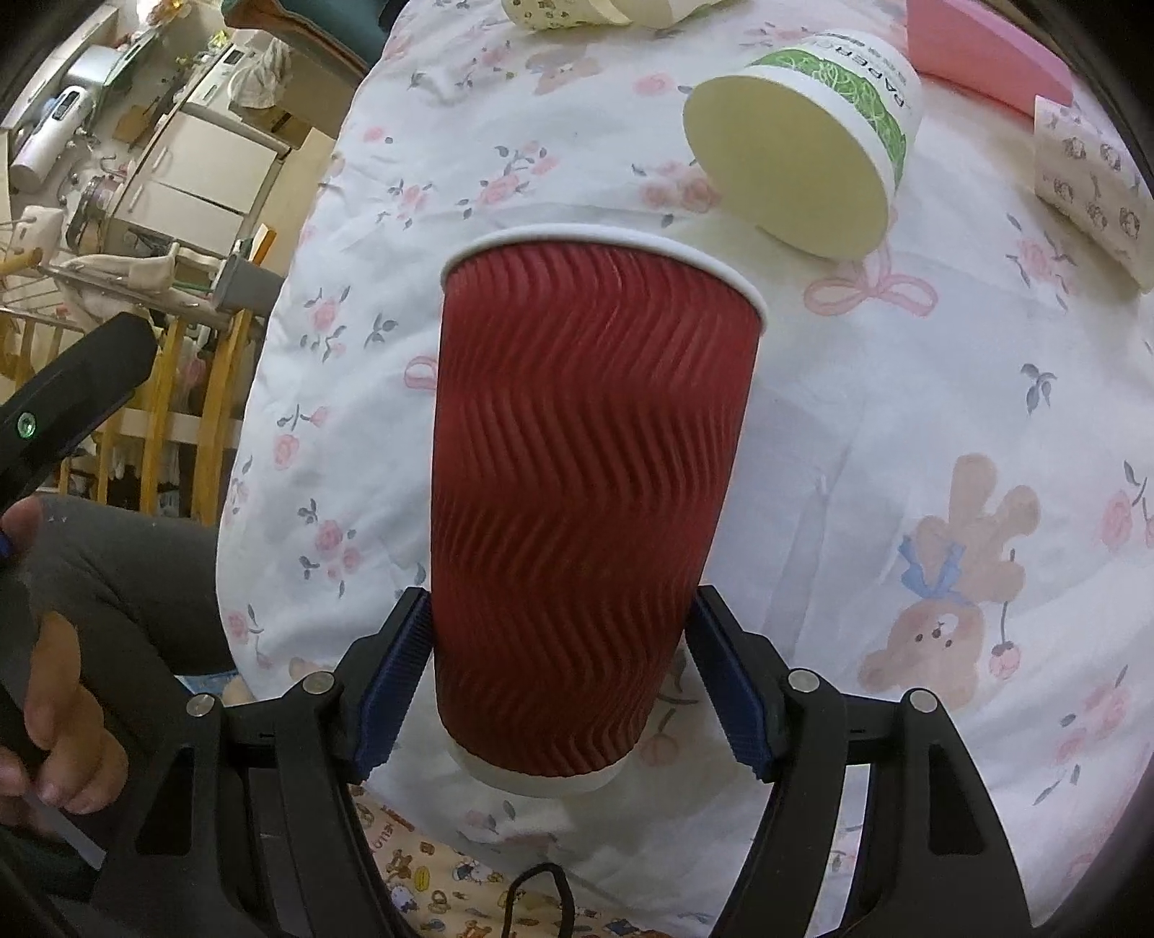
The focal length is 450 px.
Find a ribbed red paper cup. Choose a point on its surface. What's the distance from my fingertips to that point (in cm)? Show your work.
Where the fingertips would meet: at (562, 602), depth ≈ 12.9 cm
Ribbed red paper cup: at (595, 372), depth ≈ 7.5 cm
Ahead = object depth − fingertip depth = 7.5 − 12.9 = -5.4 cm
Right of the fingertips ≈ 0.5 cm
Down from the fingertips ≈ -5.5 cm
Total distance = √(ahead² + right² + down²) = √((-5.4)² + 0.5² + (-5.5)²) = 7.7 cm
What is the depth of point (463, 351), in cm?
8.4
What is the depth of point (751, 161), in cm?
10.2
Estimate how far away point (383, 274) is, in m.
0.210
